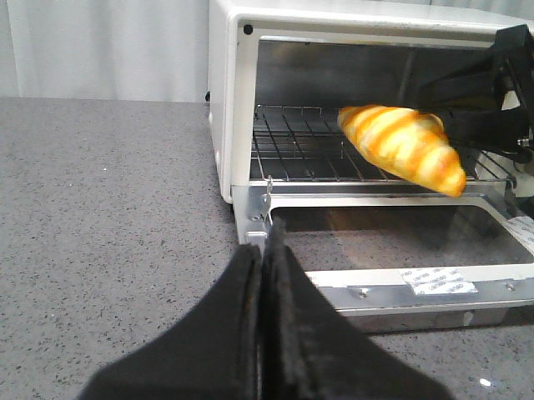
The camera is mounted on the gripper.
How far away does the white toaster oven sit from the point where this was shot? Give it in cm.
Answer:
39.6
